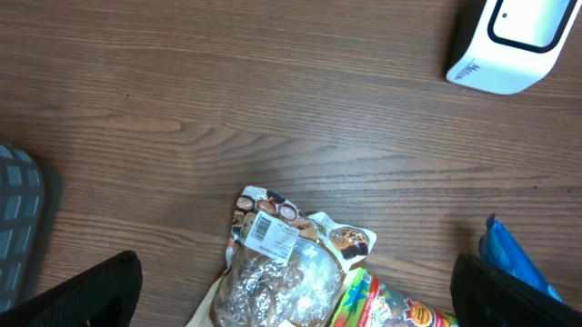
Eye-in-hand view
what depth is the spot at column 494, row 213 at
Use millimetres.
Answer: 347 mm
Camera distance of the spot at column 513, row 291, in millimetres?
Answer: 67 mm
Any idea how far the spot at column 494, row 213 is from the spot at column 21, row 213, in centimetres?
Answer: 50.1 cm
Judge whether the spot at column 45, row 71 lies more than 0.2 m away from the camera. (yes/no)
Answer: yes
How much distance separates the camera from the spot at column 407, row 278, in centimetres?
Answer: 34.0 cm
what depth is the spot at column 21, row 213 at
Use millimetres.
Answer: 276 mm
